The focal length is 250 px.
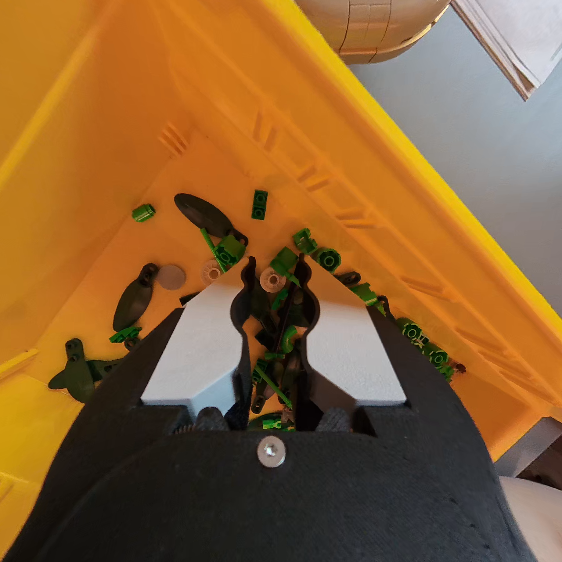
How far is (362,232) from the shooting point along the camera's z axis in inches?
4.20

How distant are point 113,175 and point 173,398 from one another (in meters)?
0.097

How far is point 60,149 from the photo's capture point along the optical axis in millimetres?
76

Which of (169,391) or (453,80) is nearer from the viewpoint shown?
(169,391)

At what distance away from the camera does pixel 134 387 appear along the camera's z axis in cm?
6.6

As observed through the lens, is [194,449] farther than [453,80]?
No

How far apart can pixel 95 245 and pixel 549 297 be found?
330 mm

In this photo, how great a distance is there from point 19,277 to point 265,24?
12.4 cm

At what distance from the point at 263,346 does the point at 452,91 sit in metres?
0.203

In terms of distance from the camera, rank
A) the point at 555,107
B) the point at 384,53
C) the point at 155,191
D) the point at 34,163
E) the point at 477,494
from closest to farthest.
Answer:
the point at 477,494
the point at 34,163
the point at 384,53
the point at 155,191
the point at 555,107

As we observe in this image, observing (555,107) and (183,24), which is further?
(555,107)

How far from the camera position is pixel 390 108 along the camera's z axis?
0.150 metres

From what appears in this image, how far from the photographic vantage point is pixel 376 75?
14.4 centimetres

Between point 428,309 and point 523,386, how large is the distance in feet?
0.229

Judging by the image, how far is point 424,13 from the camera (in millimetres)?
96

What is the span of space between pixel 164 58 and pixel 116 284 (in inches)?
4.63

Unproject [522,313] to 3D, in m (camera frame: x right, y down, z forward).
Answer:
(0.077, 0.010, 0.079)

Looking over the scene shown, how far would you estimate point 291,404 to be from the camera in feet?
0.582

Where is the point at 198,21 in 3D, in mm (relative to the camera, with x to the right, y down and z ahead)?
(-20, -63, 60)

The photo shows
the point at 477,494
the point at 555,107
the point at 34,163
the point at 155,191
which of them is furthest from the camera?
the point at 555,107

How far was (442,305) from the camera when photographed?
0.119 metres

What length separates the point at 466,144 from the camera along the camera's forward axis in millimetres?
163

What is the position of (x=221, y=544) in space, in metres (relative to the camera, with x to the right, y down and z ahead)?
(-0.010, 0.042, 0.039)
